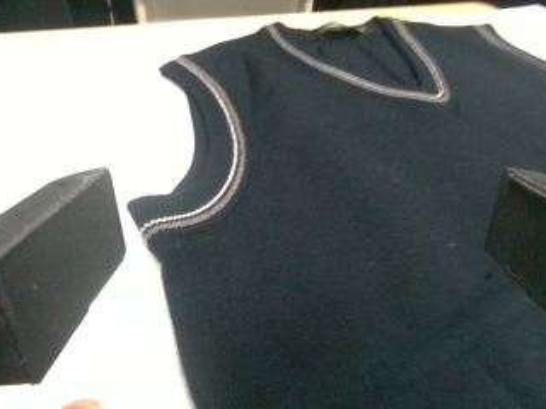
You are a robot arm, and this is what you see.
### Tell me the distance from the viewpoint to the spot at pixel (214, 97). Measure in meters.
I'd say 0.276 m.

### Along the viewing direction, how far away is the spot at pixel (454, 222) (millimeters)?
About 201 mm from the camera.

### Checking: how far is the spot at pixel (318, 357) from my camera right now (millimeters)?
Estimated at 139 mm.

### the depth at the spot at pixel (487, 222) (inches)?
It's roughly 8.0 in from the lens.

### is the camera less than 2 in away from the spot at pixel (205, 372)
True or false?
false

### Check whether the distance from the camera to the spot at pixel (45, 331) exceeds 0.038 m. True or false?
true

